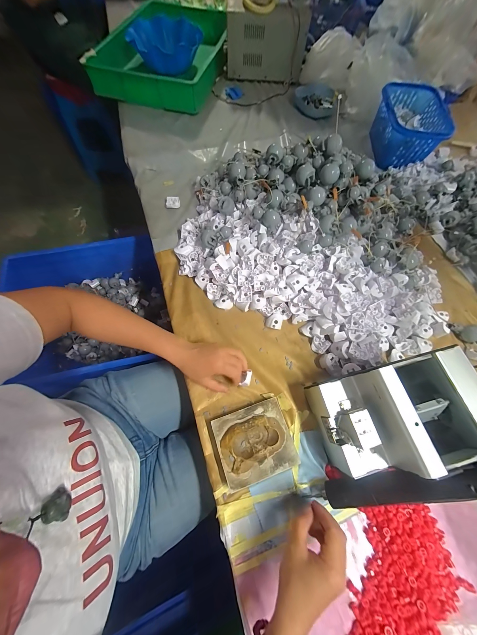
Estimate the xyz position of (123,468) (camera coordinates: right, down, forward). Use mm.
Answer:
(-181, 238, 350)

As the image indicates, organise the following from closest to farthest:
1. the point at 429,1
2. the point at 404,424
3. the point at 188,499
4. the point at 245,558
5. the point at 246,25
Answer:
the point at 404,424, the point at 245,558, the point at 188,499, the point at 246,25, the point at 429,1

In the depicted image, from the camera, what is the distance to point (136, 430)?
42.8 cm

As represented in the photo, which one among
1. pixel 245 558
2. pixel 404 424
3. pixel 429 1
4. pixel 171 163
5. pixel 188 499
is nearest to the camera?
pixel 404 424

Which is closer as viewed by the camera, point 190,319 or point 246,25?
point 190,319

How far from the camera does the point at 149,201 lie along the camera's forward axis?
1.897 ft

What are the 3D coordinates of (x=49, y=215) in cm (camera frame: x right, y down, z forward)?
(-146.3, -78.9, 172.3)

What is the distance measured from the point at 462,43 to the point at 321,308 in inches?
43.46

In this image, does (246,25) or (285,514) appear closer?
(285,514)

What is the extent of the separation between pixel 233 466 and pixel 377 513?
22.5 cm

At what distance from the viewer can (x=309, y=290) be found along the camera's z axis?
44.7 centimetres

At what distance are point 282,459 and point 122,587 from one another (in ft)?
2.683

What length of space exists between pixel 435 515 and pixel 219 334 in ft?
1.489

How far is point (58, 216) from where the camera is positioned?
5.568ft

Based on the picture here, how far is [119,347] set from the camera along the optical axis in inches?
31.00

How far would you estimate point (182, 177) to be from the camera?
24.51 inches

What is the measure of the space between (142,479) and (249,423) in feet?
0.757

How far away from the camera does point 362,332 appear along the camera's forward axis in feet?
1.309

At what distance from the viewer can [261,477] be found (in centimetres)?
33.6

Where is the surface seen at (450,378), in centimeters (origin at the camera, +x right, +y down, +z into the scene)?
(27.3, 7.9, 28.6)

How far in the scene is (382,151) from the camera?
25.28 inches

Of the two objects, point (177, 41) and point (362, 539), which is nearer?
point (362, 539)

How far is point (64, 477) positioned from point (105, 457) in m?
0.144
